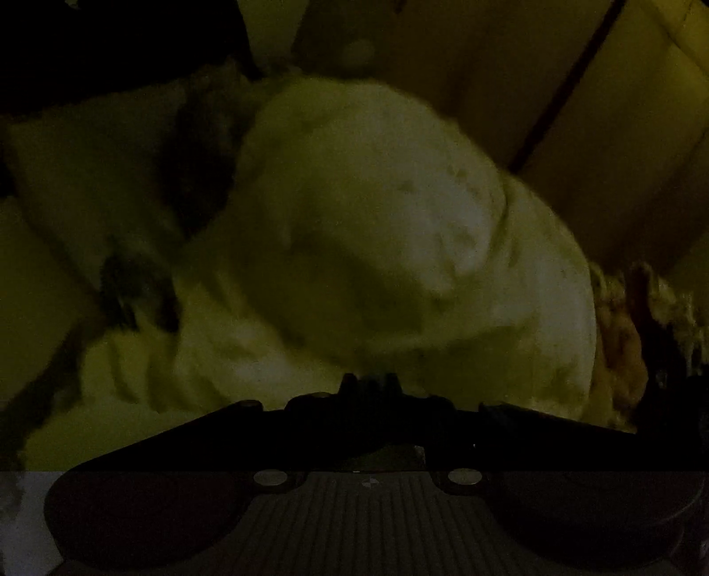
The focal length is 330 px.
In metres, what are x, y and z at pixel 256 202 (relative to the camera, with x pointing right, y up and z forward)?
(-0.116, 0.107, 0.323)

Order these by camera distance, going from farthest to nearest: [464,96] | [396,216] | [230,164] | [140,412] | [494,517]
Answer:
[464,96]
[230,164]
[396,216]
[140,412]
[494,517]

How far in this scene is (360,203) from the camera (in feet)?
1.04

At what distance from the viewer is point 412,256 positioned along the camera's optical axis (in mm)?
319

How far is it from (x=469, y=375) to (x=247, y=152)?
1.251 ft

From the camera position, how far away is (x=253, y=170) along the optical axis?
34.8 cm

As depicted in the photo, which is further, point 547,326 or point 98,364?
point 547,326

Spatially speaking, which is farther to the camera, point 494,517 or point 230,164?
point 230,164

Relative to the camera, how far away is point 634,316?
637 mm

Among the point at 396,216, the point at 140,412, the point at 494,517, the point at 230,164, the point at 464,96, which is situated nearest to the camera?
the point at 494,517

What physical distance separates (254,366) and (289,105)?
0.33 metres

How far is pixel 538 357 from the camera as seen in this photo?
353 millimetres

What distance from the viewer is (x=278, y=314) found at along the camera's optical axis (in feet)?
1.15

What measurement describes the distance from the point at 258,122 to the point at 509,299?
0.39m

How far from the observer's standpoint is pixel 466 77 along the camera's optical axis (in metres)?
1.07

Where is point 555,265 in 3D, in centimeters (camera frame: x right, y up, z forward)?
(25.3, 5.2, 39.6)

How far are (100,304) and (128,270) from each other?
7.0cm

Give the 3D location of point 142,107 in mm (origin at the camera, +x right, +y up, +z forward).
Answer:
(-456, 397, 468)

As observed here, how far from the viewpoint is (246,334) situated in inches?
12.50

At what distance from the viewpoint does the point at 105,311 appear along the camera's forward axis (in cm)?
36.6

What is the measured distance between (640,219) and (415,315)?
1.64 metres

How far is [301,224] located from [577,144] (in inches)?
54.14

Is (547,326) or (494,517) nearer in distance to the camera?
(494,517)
